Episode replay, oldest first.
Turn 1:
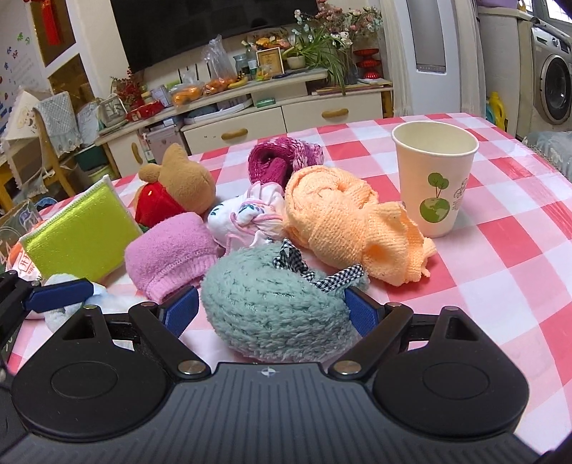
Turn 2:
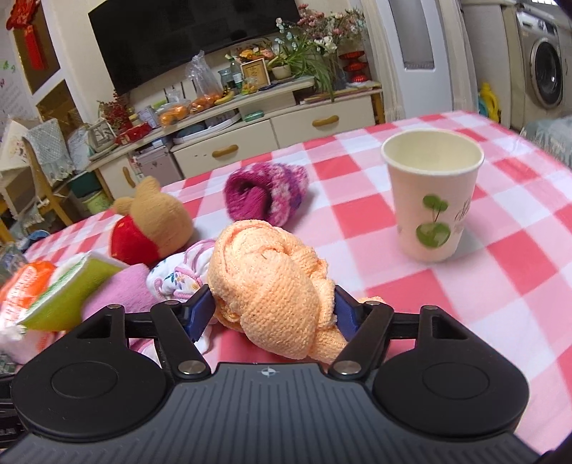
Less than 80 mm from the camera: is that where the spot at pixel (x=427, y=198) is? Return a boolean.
False
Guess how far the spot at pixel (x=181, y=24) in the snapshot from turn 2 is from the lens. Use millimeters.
1137 mm
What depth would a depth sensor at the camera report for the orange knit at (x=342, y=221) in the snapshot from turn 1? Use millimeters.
171 mm
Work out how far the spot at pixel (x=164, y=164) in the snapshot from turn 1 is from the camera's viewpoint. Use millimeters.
276 mm
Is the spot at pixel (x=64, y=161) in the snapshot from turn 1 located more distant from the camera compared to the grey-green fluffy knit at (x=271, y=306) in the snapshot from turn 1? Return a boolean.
True
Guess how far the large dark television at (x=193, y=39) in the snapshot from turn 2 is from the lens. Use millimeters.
1197 mm
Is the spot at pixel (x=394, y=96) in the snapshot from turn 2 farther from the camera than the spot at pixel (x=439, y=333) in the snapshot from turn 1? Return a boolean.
True
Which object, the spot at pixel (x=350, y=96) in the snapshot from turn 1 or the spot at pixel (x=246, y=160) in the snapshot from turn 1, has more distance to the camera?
The spot at pixel (x=350, y=96) in the snapshot from turn 1
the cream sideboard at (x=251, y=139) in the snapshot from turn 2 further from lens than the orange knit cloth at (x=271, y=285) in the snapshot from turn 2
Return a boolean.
True
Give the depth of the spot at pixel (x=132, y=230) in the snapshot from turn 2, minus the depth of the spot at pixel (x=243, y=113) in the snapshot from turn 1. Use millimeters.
-1045 mm
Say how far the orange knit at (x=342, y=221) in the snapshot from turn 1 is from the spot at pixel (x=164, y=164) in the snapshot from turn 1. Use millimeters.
207 mm
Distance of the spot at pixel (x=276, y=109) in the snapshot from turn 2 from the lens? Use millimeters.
1273 mm
